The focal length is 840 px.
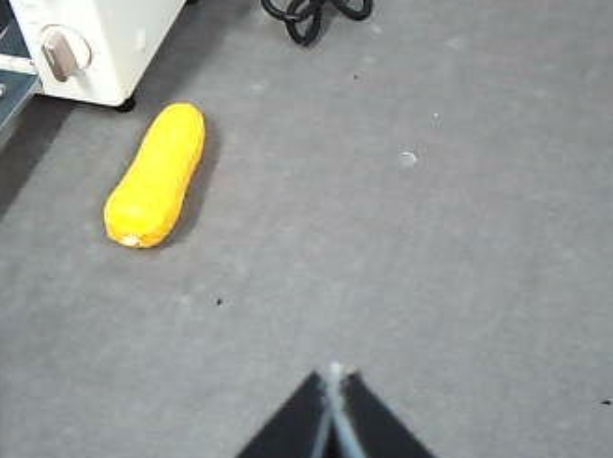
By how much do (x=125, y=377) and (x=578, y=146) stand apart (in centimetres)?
36.2

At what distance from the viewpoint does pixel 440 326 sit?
528 millimetres

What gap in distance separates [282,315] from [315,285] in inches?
1.23

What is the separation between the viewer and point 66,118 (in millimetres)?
660

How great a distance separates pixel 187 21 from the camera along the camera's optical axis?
0.73 m

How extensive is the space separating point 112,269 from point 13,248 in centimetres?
7.3

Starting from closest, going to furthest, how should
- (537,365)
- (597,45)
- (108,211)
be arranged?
(537,365) → (108,211) → (597,45)

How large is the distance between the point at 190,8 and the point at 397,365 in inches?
15.43

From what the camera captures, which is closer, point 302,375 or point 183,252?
point 302,375

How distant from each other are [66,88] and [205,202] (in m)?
0.14

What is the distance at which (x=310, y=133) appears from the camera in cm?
63.9

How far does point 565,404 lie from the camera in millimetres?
491

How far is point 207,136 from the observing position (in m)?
0.64

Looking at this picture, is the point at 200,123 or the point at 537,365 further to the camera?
the point at 200,123

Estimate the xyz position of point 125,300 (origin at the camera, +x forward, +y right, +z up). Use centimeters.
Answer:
(55.2, -11.8, -4.7)

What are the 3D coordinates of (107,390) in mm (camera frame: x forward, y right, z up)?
(513, -120, -98)

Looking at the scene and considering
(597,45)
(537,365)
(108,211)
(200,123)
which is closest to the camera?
(537,365)

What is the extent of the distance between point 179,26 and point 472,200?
0.997 ft

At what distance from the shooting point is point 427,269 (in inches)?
21.87

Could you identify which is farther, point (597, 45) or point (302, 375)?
point (597, 45)

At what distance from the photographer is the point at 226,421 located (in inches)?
19.54

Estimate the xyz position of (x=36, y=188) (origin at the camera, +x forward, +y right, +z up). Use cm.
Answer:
(61.5, -19.5, 2.9)

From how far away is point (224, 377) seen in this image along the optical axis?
515 mm
